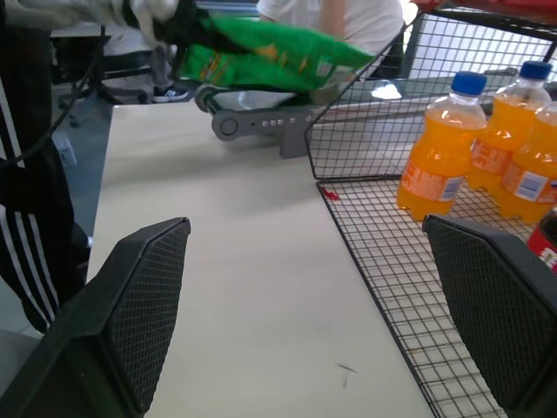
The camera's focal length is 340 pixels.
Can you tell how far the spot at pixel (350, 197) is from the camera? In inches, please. around 16.7 inches
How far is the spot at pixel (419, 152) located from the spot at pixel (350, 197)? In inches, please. around 3.9 inches
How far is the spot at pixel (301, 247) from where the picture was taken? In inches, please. around 13.6 inches
